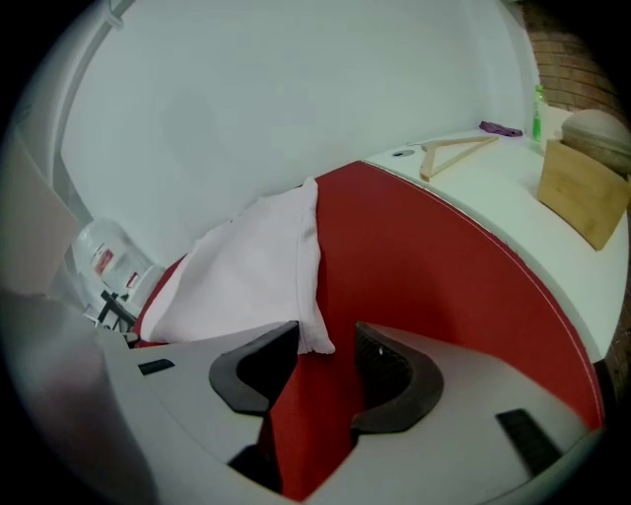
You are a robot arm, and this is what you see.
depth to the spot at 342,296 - 13.9 cm
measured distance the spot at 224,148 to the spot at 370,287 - 57.8 cm
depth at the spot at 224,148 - 38.3 cm
